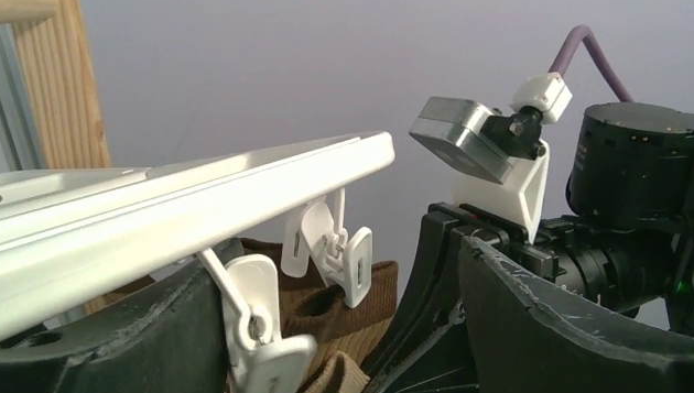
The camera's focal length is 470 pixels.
what depth is the point at column 231, row 42 at
Report lengths in mm.

546

what depth is the point at column 321, row 10 at
Report lengths in mm.

517

what depth is the point at column 63, row 62 at
Report lengths in mm.

357

what depth is the point at column 364, row 67 at
Report lengths in mm.

535

